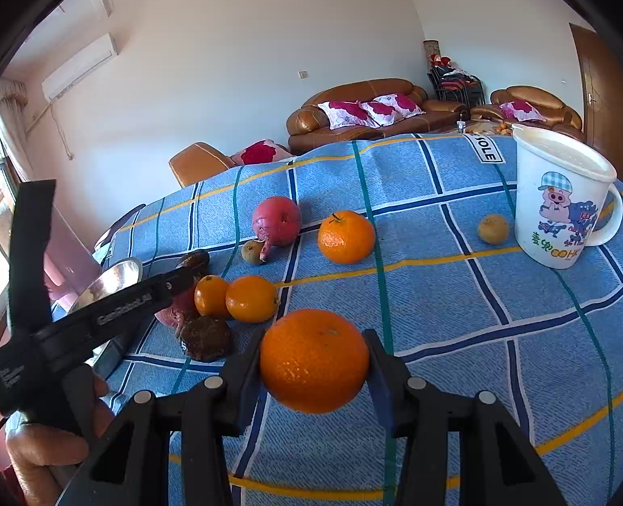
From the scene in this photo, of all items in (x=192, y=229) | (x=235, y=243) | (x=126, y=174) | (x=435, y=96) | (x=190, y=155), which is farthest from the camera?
(x=435, y=96)

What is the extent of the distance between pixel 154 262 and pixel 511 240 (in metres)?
0.442

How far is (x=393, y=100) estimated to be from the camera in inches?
89.04

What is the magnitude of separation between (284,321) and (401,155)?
228 mm

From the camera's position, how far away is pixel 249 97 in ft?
6.889

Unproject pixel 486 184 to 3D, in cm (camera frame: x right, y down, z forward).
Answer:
(18.1, -7.5, 20.4)

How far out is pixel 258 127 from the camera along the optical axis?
2291 millimetres

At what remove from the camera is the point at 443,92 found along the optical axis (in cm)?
269.9

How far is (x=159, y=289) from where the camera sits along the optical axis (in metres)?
0.117

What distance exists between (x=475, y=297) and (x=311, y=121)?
2409mm

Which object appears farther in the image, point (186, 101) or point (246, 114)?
point (246, 114)

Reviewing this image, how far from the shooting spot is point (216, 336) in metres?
0.160

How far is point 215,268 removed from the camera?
0.265 metres

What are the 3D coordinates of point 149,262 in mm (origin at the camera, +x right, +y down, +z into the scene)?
(-249, 11, 321)

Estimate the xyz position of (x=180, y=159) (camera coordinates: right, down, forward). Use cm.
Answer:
(-75.5, -55.5, 122.5)

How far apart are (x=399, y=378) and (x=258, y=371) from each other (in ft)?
0.171

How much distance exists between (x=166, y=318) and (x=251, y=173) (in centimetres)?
20.1

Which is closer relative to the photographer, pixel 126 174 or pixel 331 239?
pixel 331 239

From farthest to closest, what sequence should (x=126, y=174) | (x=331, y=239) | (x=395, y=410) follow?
(x=126, y=174), (x=331, y=239), (x=395, y=410)

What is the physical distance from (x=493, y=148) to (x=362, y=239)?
0.205 metres

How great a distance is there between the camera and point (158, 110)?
5.621 ft

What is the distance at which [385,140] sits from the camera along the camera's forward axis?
258mm

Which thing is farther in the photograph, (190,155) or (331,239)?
(190,155)
